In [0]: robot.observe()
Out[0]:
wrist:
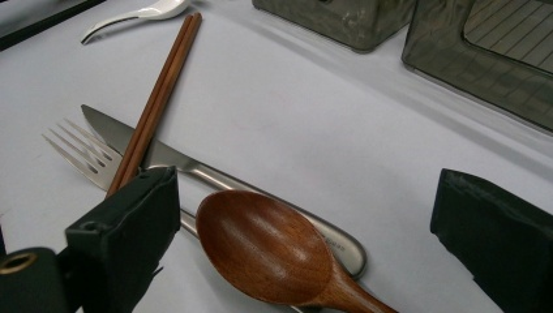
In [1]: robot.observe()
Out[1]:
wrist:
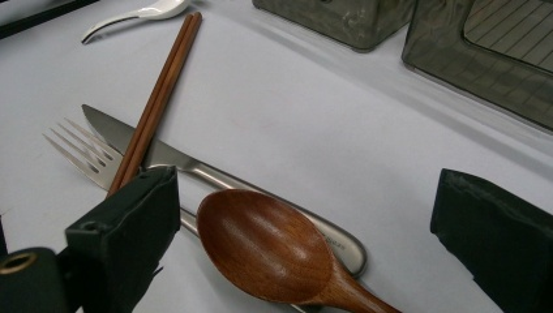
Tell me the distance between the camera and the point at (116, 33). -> Maybe 31.0cm.
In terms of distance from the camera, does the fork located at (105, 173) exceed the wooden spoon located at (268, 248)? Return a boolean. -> True
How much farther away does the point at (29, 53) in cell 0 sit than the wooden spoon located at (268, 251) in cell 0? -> by 18.7cm
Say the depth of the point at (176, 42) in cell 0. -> It's 25.9cm away.
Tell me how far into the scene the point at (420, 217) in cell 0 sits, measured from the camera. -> About 13.8cm.
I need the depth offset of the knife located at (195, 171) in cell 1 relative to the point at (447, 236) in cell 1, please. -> Roughly 8.6cm.
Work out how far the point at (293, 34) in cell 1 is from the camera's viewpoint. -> It's about 25.2cm away.
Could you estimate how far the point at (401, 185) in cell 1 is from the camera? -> 14.9cm or so.
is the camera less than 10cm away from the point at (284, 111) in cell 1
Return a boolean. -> False
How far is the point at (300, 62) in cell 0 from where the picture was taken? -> About 22.5cm from the camera.
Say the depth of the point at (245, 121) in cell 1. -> About 19.5cm from the camera.
